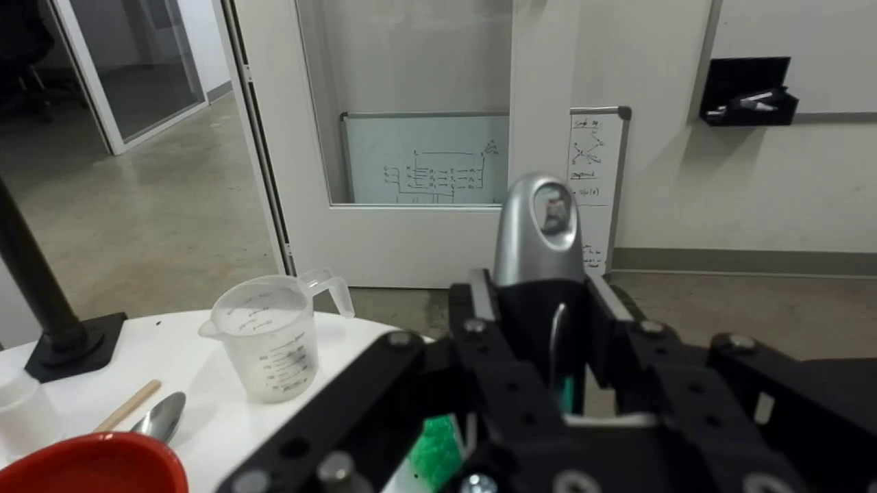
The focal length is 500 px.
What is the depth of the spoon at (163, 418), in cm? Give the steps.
Physical size ≈ 3.0 cm
Edges: (152, 407), (176, 430)
Size in the image = √((176 - 152)² + (430 - 407)²) = 33 px
Depth = focal length · physical size / size in the image = 500 · 3.0 / 33 = 45.5 cm
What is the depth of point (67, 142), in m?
3.871
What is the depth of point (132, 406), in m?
0.461
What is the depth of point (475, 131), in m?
1.683
